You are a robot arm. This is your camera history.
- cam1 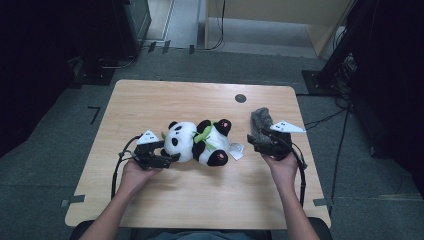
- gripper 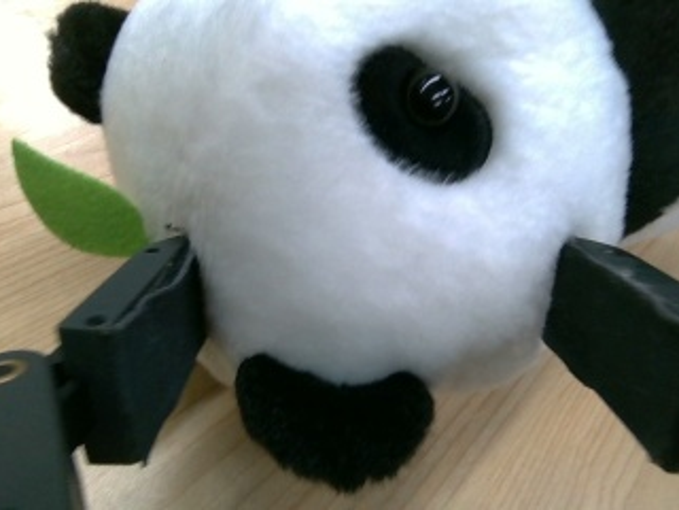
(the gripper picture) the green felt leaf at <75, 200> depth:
10.0 cm
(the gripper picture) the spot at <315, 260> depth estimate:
7.9 cm
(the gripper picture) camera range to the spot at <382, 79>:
7.7 cm
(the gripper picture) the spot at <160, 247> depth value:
8.7 cm
